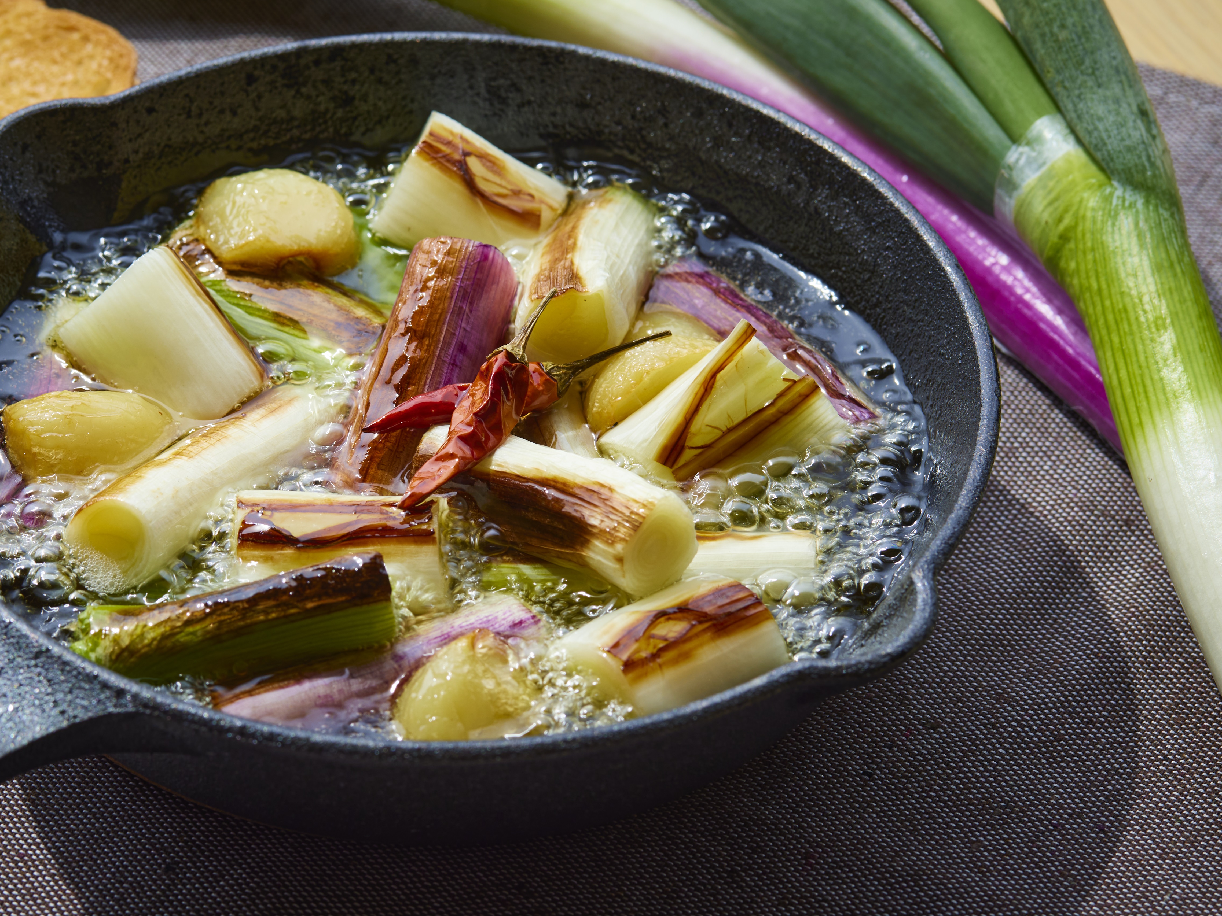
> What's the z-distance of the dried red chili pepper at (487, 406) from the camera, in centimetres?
Somewhere near 27.1 centimetres.
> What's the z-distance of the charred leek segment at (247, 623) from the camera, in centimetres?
Somewhere near 25.0 centimetres.
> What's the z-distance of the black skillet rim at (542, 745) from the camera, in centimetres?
Somewhere near 22.7 centimetres.
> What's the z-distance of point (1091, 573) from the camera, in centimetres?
Somewhere near 31.5 centimetres.
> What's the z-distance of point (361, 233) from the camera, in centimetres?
Somewhere near 33.0 centimetres.
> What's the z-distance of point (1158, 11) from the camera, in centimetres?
Somewhere near 42.8 centimetres.
